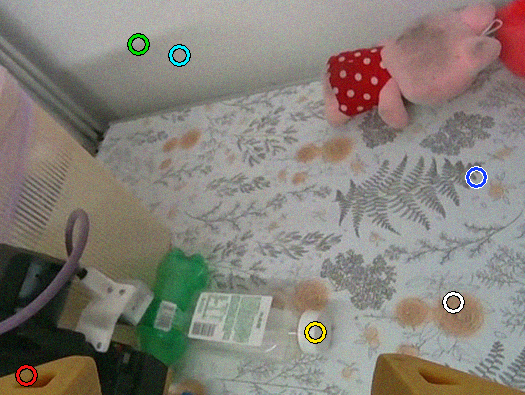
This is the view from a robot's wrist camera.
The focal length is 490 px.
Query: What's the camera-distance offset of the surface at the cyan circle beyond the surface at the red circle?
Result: ~71.6 centimetres
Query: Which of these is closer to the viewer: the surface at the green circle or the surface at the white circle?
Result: The surface at the white circle
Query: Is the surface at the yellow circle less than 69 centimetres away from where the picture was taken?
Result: Yes
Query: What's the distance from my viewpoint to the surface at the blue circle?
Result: ~50.6 centimetres
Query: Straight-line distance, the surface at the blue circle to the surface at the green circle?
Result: ~56.2 centimetres
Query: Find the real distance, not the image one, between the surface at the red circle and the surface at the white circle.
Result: ~43.1 centimetres
